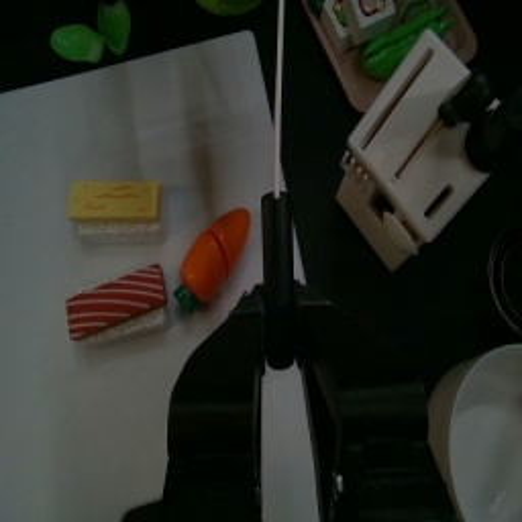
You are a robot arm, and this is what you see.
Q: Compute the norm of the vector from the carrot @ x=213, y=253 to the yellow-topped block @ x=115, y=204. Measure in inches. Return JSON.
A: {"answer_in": 3.8}
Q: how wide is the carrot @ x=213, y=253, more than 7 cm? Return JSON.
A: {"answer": false}
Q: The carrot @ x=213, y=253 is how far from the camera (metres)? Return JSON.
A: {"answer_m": 0.271}
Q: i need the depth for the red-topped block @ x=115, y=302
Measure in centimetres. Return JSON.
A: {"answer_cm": 26.4}
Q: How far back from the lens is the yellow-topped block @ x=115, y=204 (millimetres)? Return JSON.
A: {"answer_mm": 284}
